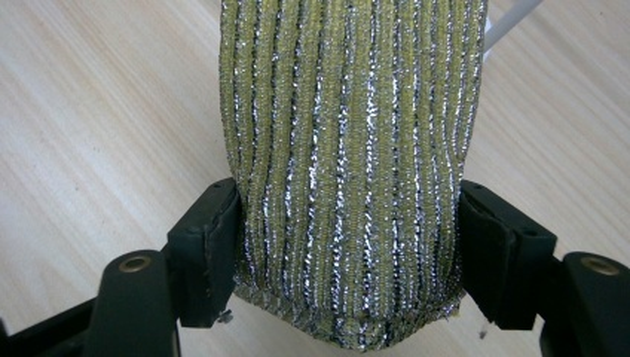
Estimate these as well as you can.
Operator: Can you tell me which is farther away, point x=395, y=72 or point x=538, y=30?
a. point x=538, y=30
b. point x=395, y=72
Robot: a.
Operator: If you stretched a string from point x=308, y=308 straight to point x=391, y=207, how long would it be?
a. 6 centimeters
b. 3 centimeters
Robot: b.
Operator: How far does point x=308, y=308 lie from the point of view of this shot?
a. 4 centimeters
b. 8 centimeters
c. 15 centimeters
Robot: b.
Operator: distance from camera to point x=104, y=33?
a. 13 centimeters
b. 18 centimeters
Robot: b.
